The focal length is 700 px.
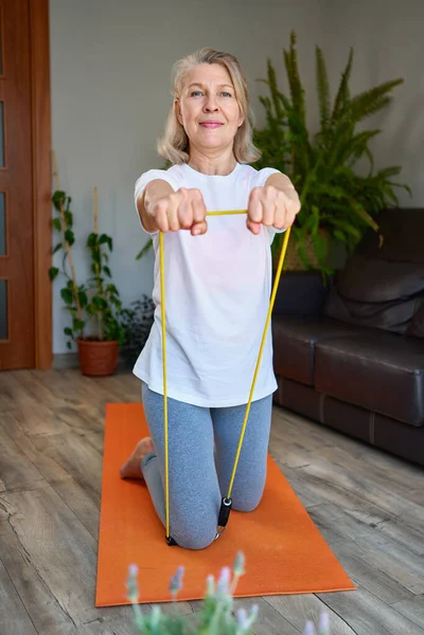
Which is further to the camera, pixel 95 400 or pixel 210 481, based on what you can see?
pixel 95 400

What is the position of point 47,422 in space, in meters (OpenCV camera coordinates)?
(-0.70, 0.45, 2.98)

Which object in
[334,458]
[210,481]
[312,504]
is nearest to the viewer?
[210,481]

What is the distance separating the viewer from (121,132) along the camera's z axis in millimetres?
4082

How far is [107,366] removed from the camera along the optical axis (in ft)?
12.8

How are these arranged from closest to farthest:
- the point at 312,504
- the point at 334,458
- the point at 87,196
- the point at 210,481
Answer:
the point at 210,481 → the point at 312,504 → the point at 334,458 → the point at 87,196

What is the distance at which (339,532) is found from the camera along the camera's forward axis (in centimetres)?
198

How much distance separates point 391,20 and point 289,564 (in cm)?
322

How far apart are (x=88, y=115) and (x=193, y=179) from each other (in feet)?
8.00

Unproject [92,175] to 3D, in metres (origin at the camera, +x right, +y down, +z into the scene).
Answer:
(-0.69, -0.83, 4.05)

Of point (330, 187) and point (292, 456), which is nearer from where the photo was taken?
point (292, 456)

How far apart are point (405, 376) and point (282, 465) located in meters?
0.54

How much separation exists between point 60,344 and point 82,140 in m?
1.19

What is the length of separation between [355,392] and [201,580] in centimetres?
122

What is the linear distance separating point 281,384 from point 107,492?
123cm

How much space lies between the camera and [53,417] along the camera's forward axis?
121 inches

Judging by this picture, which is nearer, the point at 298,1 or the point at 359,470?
the point at 359,470

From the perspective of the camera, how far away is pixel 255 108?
4.39 metres

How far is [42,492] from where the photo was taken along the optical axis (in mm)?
2223

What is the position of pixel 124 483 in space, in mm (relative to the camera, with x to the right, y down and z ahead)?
(-286, 543, 2285)

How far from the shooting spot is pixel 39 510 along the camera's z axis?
209cm

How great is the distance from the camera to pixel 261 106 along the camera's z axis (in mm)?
4398

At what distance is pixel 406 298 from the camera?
3148 millimetres
